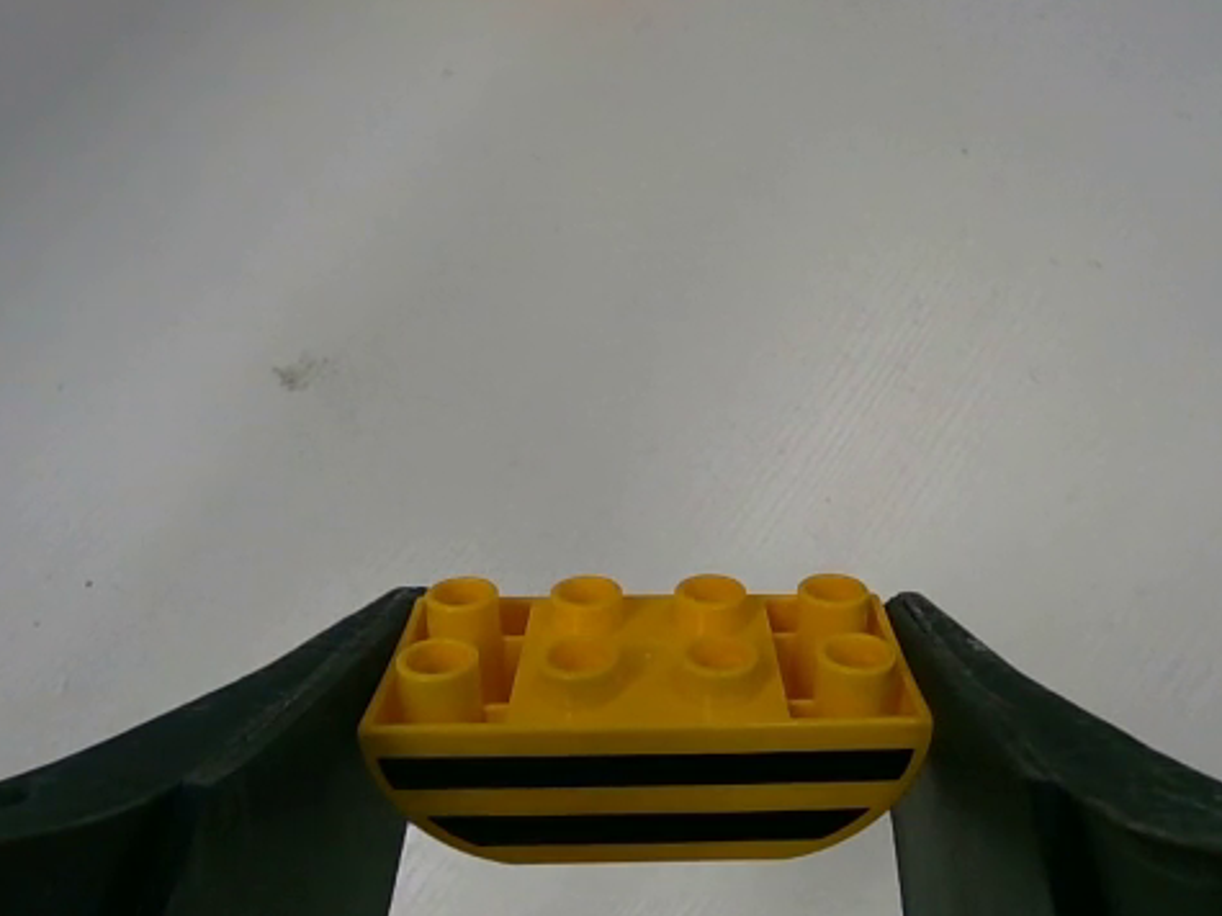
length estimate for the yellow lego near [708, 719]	2.4in.
